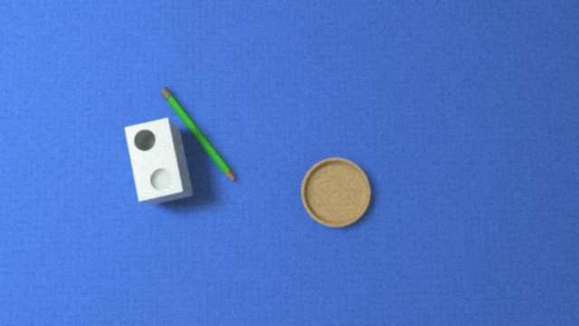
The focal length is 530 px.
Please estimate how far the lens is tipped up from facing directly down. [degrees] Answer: about 7 degrees
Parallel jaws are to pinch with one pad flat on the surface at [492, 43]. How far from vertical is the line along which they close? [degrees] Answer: about 0 degrees
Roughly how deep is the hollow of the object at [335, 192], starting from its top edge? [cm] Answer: about 0.9 cm
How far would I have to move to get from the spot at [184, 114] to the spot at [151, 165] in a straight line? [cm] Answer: about 8.4 cm
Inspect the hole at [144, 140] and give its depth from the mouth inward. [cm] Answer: about 2.9 cm
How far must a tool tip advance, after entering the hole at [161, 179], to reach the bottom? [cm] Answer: about 0.6 cm
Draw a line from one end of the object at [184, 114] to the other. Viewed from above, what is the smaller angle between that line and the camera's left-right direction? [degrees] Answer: about 51 degrees
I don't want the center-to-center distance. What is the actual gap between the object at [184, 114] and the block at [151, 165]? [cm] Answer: about 0.8 cm
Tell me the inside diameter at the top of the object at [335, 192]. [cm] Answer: about 7.1 cm
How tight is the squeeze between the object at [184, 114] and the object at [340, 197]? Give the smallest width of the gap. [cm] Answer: about 7.5 cm
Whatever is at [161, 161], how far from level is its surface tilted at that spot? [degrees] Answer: about 0 degrees
